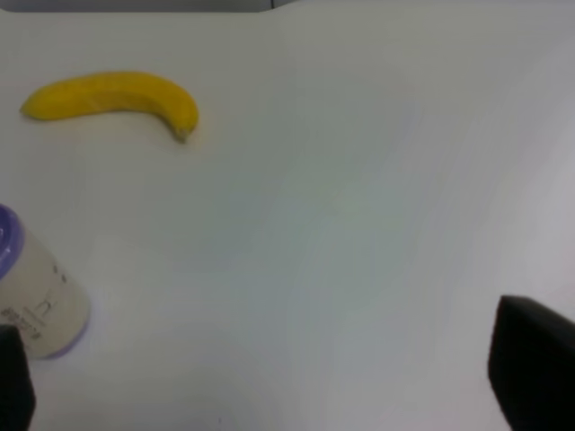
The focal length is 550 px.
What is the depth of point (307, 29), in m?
0.584
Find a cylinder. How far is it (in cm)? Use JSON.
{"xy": [36, 301], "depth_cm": 34.1}
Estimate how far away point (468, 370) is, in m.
0.371
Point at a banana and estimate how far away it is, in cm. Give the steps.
Pixel: (117, 94)
Edges: (40, 88), (198, 112)
Span in the image = √((198 − 40)² + (112 − 88)²) = 160 px
Real span ≈ 15.7 cm
Distance from the camera = focal length × real span ÷ span in the image = 550 × 15.7 ÷ 160 = 54.0 cm
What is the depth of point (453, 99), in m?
0.514
